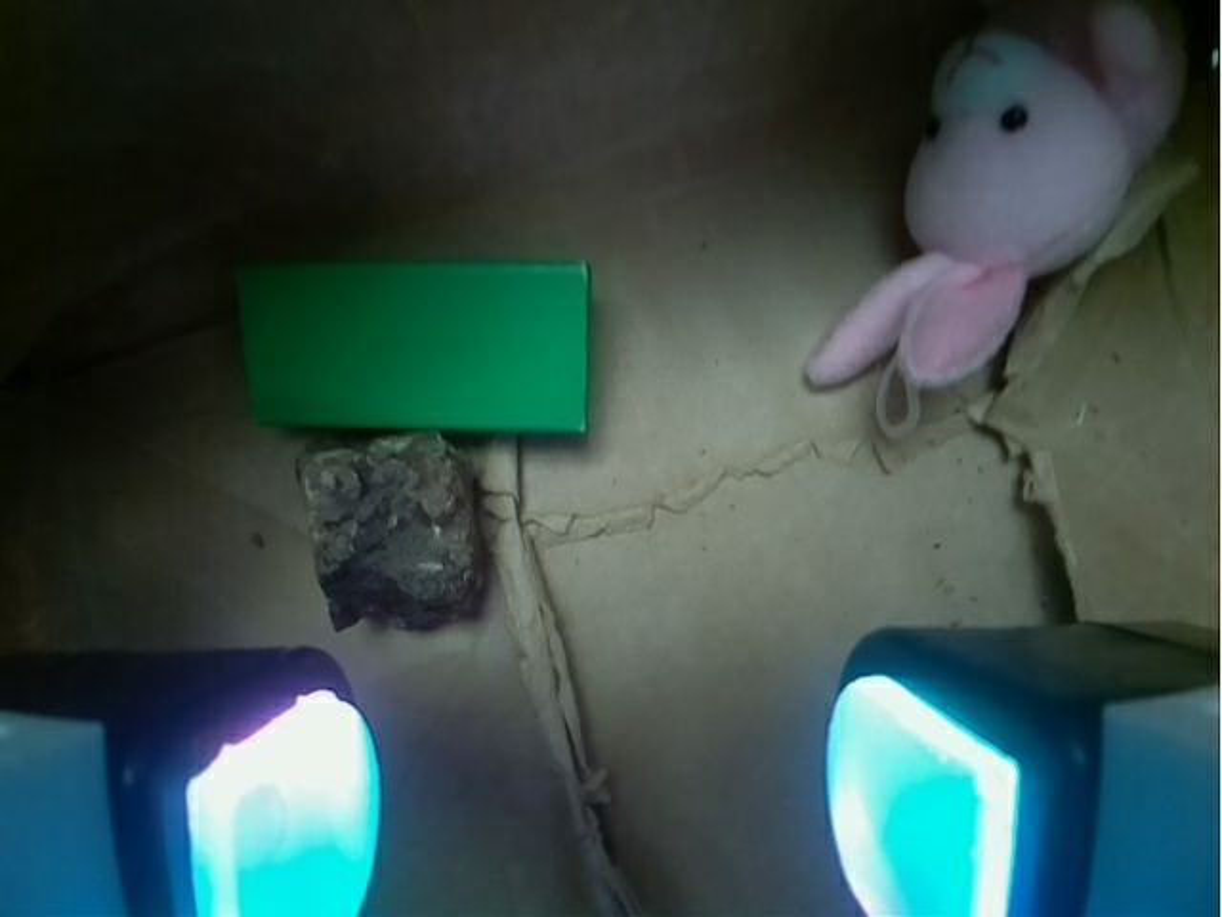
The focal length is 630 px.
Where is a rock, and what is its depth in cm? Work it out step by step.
Position in the image: (394, 528)
Edges: (313, 550), (476, 519)
Size in pixels = √((476 - 313)² + (550 - 519)²) = 166 px
Real size ≈ 3.3 cm
Depth = focal length · real size / size in pixels = 630 · 3.3 / 166 = 12.5 cm
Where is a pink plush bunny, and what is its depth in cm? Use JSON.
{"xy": [1003, 180], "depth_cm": 10.6}
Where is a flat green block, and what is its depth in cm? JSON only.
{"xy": [413, 344], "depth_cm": 13.5}
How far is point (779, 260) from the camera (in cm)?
15.0
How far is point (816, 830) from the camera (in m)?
0.131
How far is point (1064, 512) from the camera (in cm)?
13.5
